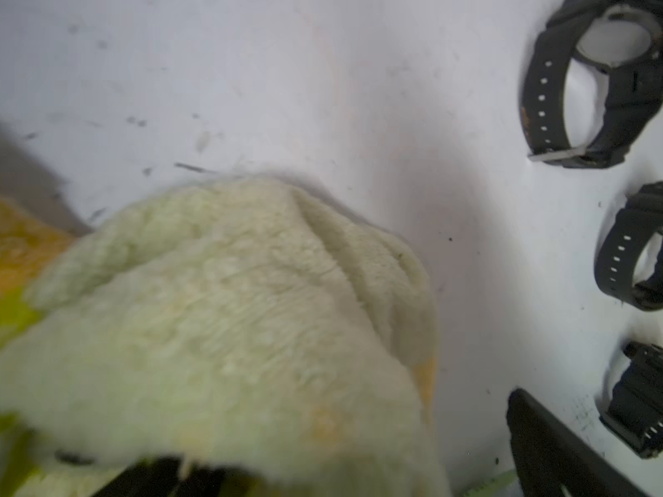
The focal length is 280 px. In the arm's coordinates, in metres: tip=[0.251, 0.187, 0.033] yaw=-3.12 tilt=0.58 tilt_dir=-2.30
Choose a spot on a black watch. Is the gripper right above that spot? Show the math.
Black watch: at (625, 37)
Going straight down, the gripper lands at: (349, 373)
Error right in the image ≈ 0.129 m
Error up in the image ≈ 0.143 m
Image right, in the arm's axes = (cos(yaw), sin(yaw)) = (cos(-3.12), sin(-3.12)) = (-1.000, -0.022)
Image up, in the arm's axes = (-sin(yaw), cos(yaw)) = (0.022, -1.000)
Move = error right × image right + error up × image up = 0.129 × (-1.000, -0.022) + 0.143 × (0.022, -1.000) = (-0.126, -0.146) m
Target = tip + move = (0.251, 0.187) + (-0.126, -0.146) = (0.125, 0.041) m
Distance to move = √((-0.126)² + (-0.146)²) = 0.193 m
Lined up (within 0.02 m)? 0.193 ≥ 0.02, so no
